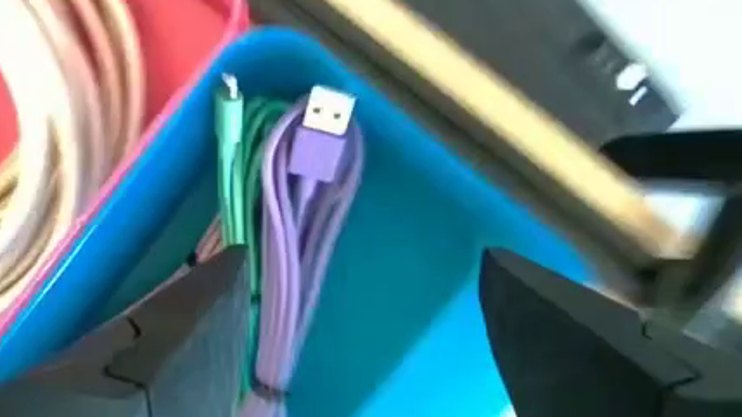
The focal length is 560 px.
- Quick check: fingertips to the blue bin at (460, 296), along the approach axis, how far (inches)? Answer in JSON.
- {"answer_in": 3.7}
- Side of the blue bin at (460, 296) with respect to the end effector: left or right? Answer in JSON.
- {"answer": "right"}
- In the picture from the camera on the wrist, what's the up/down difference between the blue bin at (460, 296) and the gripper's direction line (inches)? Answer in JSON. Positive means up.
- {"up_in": -2.6}
